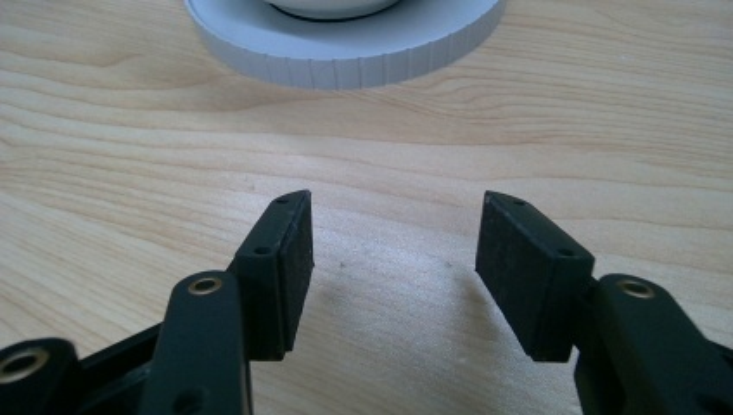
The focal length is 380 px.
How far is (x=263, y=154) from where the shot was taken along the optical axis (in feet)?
0.474

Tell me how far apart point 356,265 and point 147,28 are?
6.93 inches

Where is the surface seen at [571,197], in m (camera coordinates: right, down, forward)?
(0.070, -0.003, 0.127)

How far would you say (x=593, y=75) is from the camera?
0.522 ft

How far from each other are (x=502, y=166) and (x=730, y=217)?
0.237 ft

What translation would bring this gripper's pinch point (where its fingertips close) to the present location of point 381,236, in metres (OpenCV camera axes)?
(-0.004, 0.003, 0.011)

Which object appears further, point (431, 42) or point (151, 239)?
point (431, 42)

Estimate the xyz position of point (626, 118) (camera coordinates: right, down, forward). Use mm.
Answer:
(102, -35, 145)

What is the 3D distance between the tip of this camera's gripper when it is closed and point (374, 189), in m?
0.025

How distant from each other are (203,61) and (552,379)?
0.188 metres

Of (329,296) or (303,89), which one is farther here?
(303,89)

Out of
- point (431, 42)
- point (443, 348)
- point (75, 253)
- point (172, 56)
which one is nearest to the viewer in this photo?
point (443, 348)

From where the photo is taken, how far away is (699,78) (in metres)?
0.155

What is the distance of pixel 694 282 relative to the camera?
11.0 centimetres

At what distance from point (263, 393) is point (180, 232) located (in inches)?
2.43

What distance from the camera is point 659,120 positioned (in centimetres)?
14.4

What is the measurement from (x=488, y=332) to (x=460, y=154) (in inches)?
2.54

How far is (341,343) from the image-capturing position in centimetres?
10.6

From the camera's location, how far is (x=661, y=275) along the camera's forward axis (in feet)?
0.365

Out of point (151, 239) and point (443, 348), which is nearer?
point (443, 348)

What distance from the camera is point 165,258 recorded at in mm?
123

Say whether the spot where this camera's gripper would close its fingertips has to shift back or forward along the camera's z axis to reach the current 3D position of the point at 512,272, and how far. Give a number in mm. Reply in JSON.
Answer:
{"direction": "back", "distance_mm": 30}

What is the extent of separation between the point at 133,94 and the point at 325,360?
14.7 centimetres

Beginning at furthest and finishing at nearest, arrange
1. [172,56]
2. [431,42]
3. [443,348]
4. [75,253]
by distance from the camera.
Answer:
1. [172,56]
2. [431,42]
3. [75,253]
4. [443,348]

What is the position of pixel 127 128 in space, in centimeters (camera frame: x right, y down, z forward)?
(-10.0, -3.3, 15.6)

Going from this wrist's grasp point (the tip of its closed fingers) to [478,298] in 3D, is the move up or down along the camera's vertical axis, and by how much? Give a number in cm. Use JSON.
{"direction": "down", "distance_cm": 2.0}

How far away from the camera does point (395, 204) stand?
12.9 centimetres
